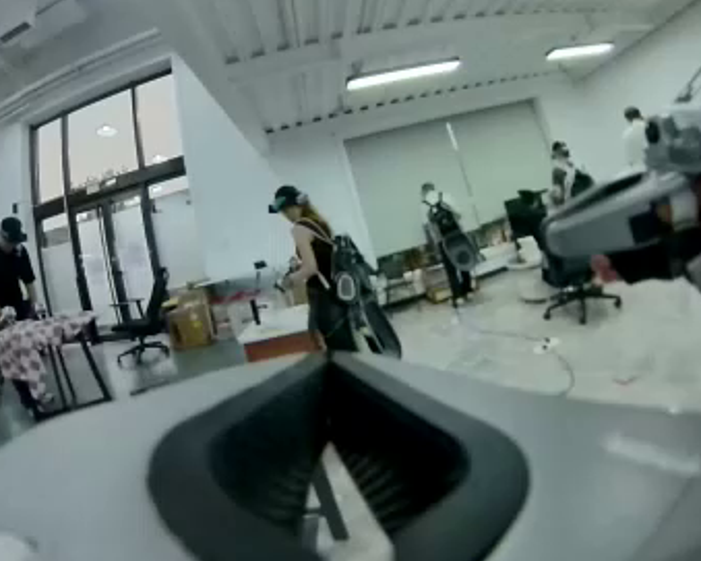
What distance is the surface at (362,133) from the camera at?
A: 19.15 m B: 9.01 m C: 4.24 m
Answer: C: 4.24 m
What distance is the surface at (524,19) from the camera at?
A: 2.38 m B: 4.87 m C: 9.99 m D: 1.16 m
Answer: A: 2.38 m
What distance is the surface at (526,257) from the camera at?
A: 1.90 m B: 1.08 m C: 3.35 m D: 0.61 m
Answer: C: 3.35 m
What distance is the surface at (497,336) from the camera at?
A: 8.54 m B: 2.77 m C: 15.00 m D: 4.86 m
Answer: B: 2.77 m
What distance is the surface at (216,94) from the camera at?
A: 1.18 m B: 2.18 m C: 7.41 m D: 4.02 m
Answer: B: 2.18 m
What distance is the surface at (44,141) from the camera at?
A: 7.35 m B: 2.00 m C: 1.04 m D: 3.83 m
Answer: D: 3.83 m
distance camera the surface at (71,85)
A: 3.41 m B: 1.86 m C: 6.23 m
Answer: A: 3.41 m
